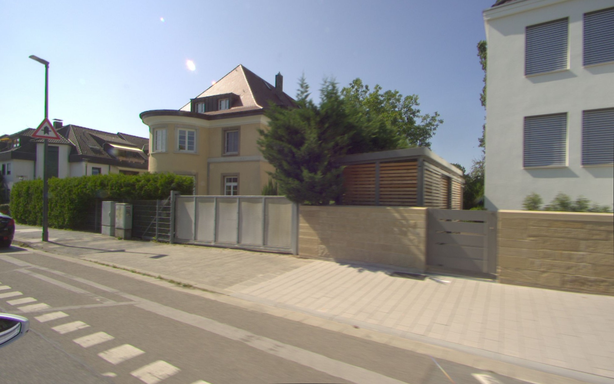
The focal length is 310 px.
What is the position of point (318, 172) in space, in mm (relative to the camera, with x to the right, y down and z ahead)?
(275, -579, 7541)

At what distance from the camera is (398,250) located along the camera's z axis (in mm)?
6883

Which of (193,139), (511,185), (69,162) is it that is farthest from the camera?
(69,162)

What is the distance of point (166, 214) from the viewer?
40.6ft

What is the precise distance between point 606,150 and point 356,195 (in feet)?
26.2

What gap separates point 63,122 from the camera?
42.2 metres

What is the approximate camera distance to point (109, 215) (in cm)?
1329

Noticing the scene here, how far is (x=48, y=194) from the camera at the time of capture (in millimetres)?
16527

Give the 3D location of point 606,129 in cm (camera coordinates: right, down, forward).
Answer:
(910, -201, 956)

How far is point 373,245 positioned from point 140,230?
35.2 ft

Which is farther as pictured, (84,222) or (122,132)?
(122,132)

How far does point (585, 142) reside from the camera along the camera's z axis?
32.2 feet

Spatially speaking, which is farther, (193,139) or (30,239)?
(193,139)

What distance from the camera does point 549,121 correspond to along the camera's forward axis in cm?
1033

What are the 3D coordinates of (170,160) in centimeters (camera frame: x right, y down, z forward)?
(-933, -244, 2140)

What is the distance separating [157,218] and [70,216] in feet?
20.3

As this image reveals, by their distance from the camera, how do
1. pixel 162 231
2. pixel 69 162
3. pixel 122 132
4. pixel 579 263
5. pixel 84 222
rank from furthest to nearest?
pixel 122 132, pixel 69 162, pixel 84 222, pixel 162 231, pixel 579 263

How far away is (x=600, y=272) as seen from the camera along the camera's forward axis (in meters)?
5.11

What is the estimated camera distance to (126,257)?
851 cm

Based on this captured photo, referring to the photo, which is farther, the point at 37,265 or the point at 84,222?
the point at 84,222

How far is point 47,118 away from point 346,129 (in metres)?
10.9

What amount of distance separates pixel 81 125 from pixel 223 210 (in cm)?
4276

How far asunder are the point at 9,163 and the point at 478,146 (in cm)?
5298
